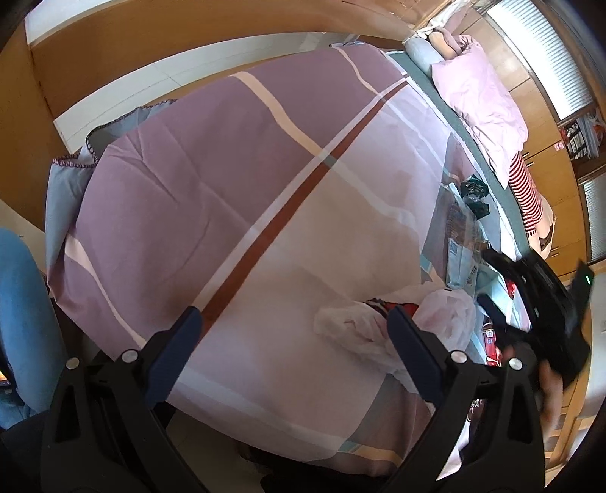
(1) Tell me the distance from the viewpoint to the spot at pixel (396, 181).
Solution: 23.5 centimeters
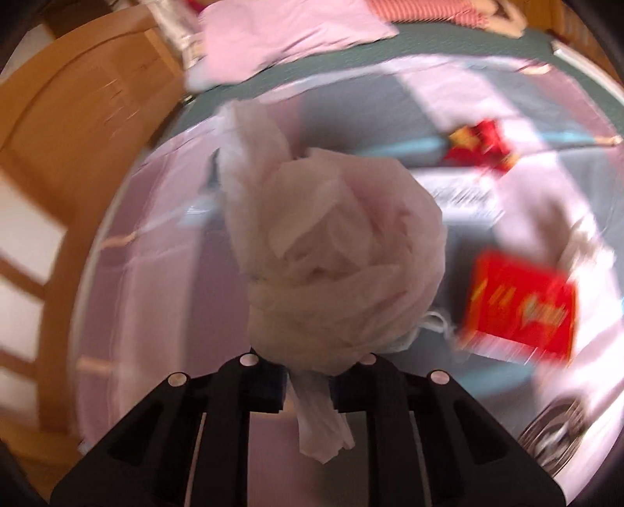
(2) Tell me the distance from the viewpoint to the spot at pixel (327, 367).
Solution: 7.6 centimeters
